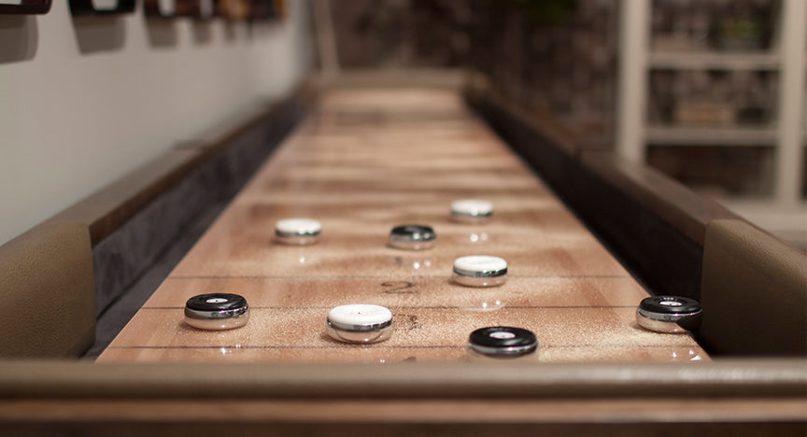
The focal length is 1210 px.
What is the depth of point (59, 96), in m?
1.469
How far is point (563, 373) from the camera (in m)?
0.919
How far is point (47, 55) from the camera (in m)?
1.437
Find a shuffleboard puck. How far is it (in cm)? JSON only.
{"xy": [360, 323], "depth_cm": 107.9}
